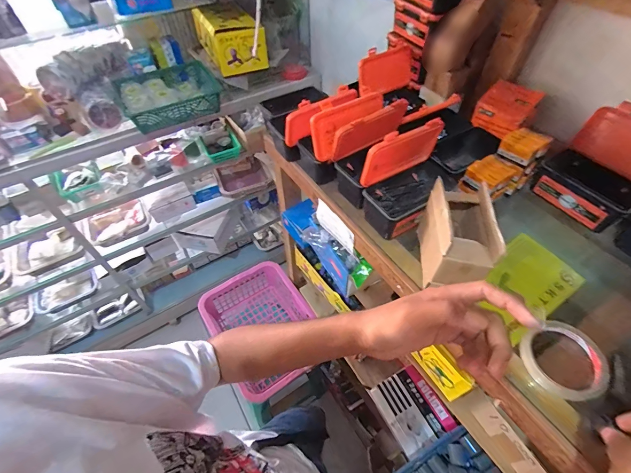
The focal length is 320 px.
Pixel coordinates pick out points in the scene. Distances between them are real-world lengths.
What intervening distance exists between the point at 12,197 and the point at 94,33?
0.568 metres

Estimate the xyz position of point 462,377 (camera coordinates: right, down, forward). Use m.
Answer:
(0.249, 0.240, 0.535)

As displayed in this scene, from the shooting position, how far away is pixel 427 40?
0.606 m

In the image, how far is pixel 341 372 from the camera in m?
1.379

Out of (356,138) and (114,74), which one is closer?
(356,138)

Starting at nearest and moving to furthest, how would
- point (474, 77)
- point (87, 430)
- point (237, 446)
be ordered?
point (87, 430) < point (237, 446) < point (474, 77)

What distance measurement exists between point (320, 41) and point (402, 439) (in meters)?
1.261

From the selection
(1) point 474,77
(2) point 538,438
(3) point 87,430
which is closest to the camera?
(3) point 87,430

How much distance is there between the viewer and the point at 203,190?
136.4 cm

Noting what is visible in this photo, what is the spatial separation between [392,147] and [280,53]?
2.627 ft

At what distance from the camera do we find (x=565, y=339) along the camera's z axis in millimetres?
414

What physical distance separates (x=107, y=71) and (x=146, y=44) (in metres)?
0.178

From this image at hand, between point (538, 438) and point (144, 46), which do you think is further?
point (144, 46)

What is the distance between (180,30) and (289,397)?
5.079 feet

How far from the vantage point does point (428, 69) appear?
25.31 inches

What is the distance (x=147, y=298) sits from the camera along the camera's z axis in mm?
1572

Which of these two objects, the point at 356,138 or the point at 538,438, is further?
the point at 356,138

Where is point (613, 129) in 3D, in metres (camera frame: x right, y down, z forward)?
(0.488, -0.175, 0.518)

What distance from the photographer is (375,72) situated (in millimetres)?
650

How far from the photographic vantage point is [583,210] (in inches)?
20.40

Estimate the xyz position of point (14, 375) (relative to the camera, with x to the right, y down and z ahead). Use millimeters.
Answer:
(-211, 97, 221)

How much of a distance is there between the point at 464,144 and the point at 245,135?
33.41 inches

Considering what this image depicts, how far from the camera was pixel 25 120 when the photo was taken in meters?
0.892
